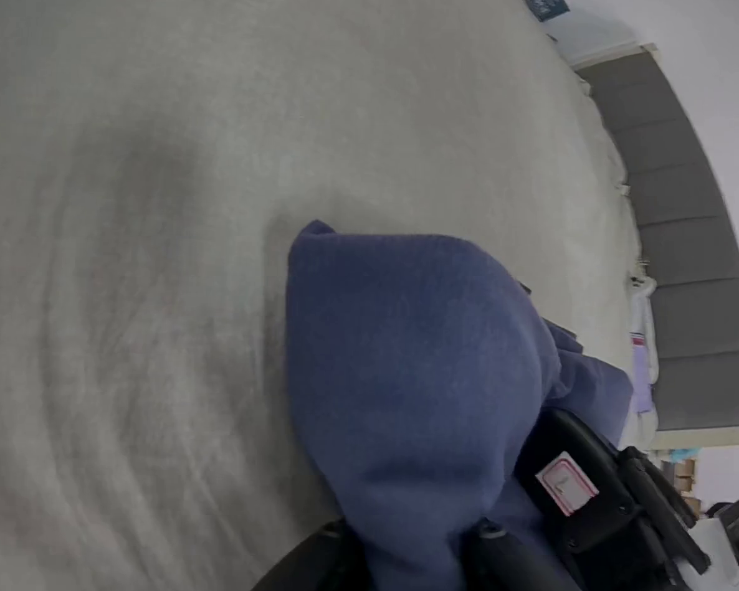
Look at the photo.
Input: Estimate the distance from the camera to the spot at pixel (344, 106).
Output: Maybe 12.5 cm.
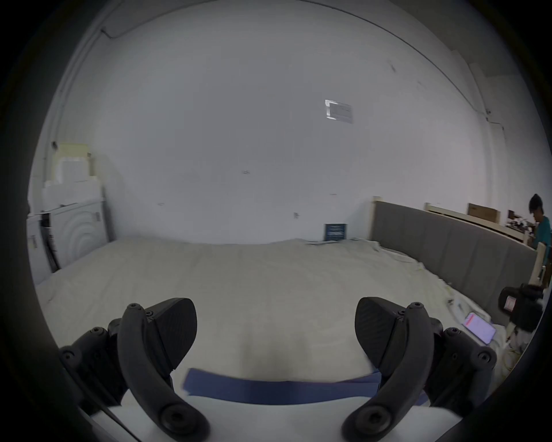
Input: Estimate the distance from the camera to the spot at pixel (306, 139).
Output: Maybe 101.0 cm.
